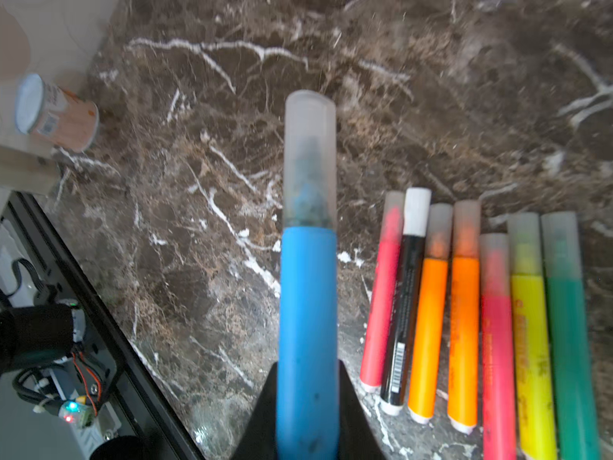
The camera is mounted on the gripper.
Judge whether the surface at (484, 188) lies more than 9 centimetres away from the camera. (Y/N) Y.
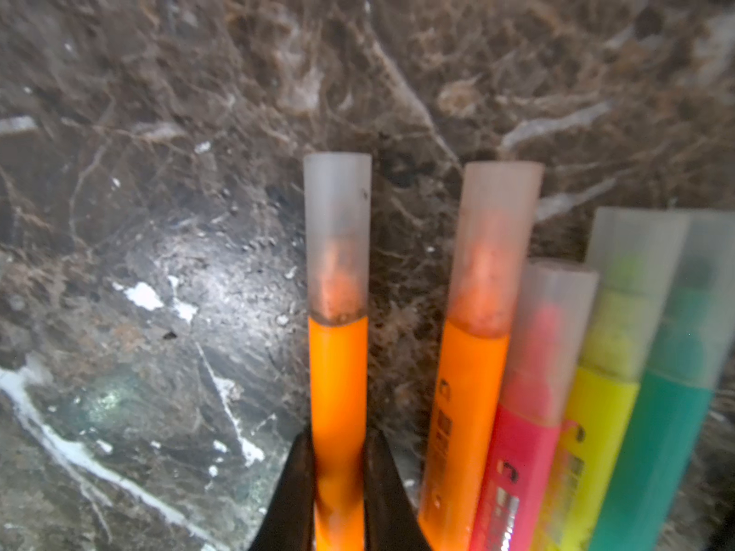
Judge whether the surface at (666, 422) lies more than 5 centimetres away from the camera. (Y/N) Y.
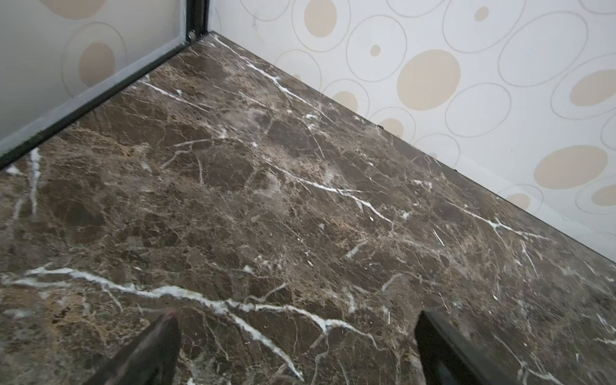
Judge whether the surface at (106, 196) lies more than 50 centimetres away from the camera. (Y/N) N.
